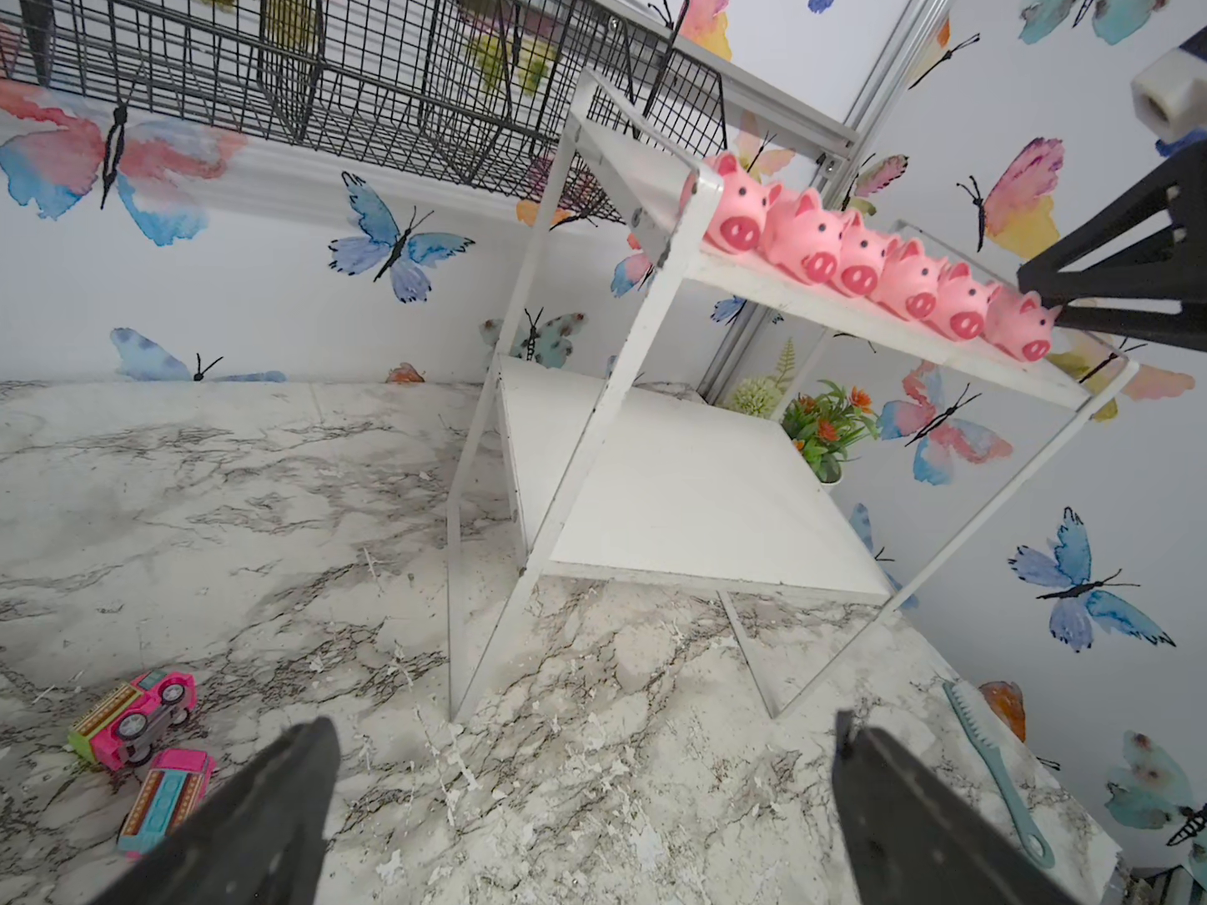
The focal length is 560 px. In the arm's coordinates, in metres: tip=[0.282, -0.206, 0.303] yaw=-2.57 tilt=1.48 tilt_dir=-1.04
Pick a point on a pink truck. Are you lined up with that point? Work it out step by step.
Pink truck: at (167, 799)
Spot straight below the gripper: below the image
Offset right in the image ≈ -0.114 m
Offset up in the image ≈ 0.087 m
Image right, in the arm's axes = (cos(yaw), sin(yaw)) = (cos(-2.57), sin(-2.57)) = (-0.841, -0.541)
Image up, in the arm's axes = (-sin(yaw), cos(yaw)) = (0.541, -0.841)
Move = offset right × image right + offset up × image up = -0.114 × (-0.841, -0.541) + 0.087 × (0.541, -0.841) = (0.143, -0.011) m
Target = tip + move = (0.282, -0.206) + (0.143, -0.011) = (0.425, -0.217) m
Distance to move = √(0.143² + (-0.011)²) = 0.143 m
Lined up (within 0.02 m)? 0.143 ≥ 0.02, so no
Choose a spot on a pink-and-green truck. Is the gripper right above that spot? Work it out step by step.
Pink-and-green truck: at (138, 717)
Spot straight below the gripper: below the image
Offset right in the image ≈ -0.149 m
Offset up in the image ≈ 0.122 m
Image right, in the arm's axes = (cos(yaw), sin(yaw)) = (cos(-2.57), sin(-2.57)) = (-0.841, -0.541)
Image up, in the arm's axes = (-sin(yaw), cos(yaw)) = (0.541, -0.841)
Move = offset right × image right + offset up × image up = -0.149 × (-0.841, -0.541) + 0.122 × (0.541, -0.841) = (0.191, -0.022) m
Target = tip + move = (0.282, -0.206) + (0.191, -0.022) = (0.473, -0.228) m
Distance to move = √(0.191² + (-0.022)²) = 0.192 m
Lined up (within 0.02 m)? 0.192 ≥ 0.02, so no
